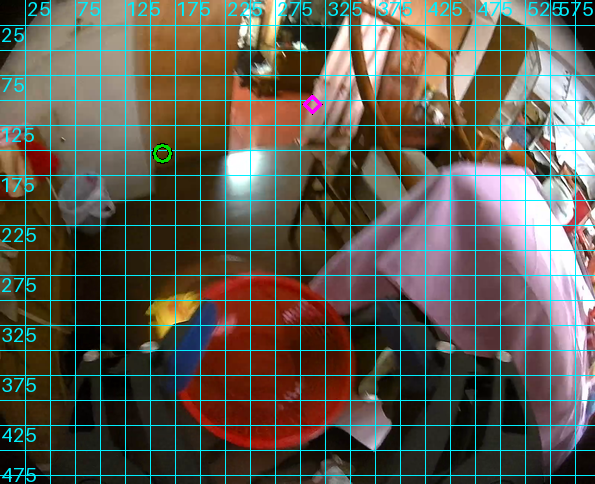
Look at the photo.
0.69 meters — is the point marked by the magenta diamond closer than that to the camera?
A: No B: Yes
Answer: A
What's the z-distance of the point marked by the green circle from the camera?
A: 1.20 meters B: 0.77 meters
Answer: A
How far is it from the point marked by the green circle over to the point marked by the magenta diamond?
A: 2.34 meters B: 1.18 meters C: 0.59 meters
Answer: B
